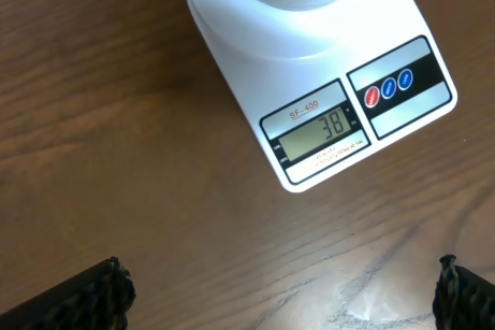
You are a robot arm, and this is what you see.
- I need to know whether the scale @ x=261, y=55 is less than 4 inches from the hand's fingertips.
- No.
